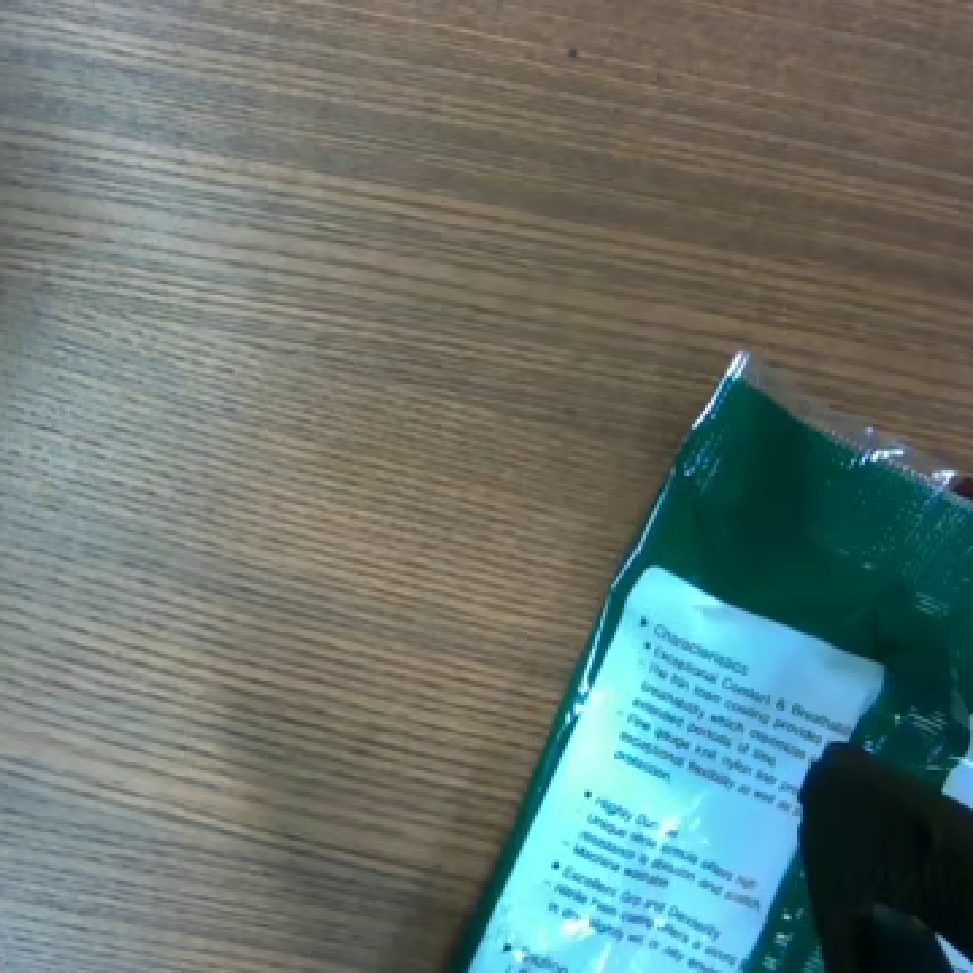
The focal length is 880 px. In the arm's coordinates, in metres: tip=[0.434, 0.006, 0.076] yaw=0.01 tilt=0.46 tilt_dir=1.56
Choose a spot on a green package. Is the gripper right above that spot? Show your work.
Green package: pixel (855, 604)
Spot straight below the gripper: (347, 653)
Gap right in the picture ≈ 0.101 m
Gap up in the picture ≈ 0.012 m
Picture right, in the arm's axes = (cos(yaw), sin(yaw)) = (cos(0.01), sin(0.01)) = (1.000, 0.010)
Picture up, in the arm's axes = (-sin(yaw), cos(yaw)) = (-0.010, 1.000)
Move = gap right × picture right + gap up × picture up = 0.101 × (1.000, 0.010) + 0.012 × (-0.010, 1.000) = (0.101, 0.013) m
Goal = tip + move = (0.434, 0.006) + (0.101, 0.013) = (0.535, 0.019) m
Distance to move = √(0.101² + 0.013²) = 0.102 m
Lined up (within 0.02 m)? 0.102 ≥ 0.02, so no
